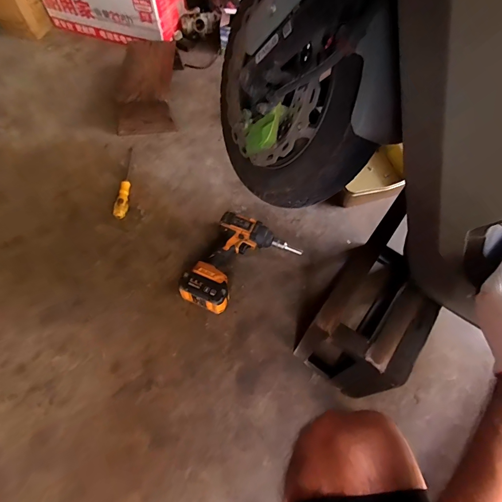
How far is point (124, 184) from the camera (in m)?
0.912
